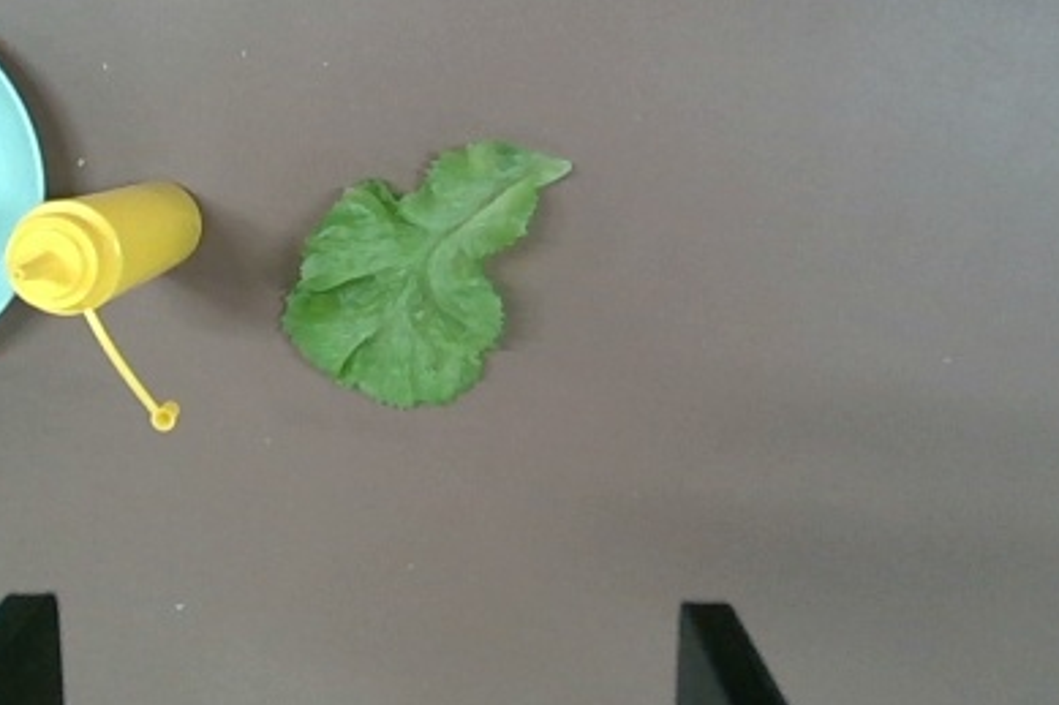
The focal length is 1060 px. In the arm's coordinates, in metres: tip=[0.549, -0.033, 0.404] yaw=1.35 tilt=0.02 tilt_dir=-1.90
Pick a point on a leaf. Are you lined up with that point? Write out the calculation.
Leaf: at (396, 317)
Spot straight below the gripper: (438, 271)
Error right in the picture ≈ -0.023 m
Error up in the picture ≈ -0.026 m
Picture right, in the arm's axes = (cos(yaw), sin(yaw)) = (cos(1.35), sin(1.35)) = (0.219, 0.976)
Picture up, in the arm's axes = (-sin(yaw), cos(yaw)) = (-0.976, 0.219)
Move = error right × picture right + error up × picture up = -0.023 × (0.219, 0.976) + (-0.026) × (-0.976, 0.219) = (0.020, -0.028) m
Target = tip + move = (0.549, -0.033) + (0.020, -0.028) = (0.569, -0.061) m
Length of the move = √(0.020² + (-0.028)²) = 0.034 m
Lined up (within 0.02 m)? 0.034 ≥ 0.02, so no
